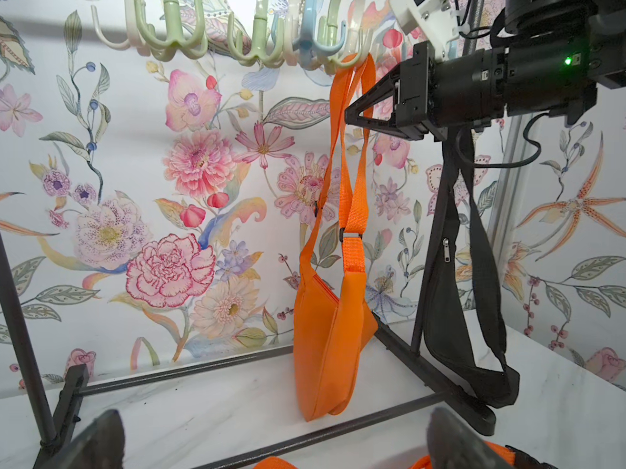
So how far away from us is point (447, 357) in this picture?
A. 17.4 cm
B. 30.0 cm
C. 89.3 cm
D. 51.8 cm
D

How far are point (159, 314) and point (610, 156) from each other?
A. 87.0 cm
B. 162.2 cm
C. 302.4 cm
A

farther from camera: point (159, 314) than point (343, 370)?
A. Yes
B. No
A

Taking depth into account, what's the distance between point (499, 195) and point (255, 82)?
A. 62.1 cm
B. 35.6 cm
A

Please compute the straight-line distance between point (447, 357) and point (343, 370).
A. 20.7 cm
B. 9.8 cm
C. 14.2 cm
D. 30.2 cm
A

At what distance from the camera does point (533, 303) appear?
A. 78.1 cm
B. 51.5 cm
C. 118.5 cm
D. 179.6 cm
A

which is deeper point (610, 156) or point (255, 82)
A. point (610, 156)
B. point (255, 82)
A

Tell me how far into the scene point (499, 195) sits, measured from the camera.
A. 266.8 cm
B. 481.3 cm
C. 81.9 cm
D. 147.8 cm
C

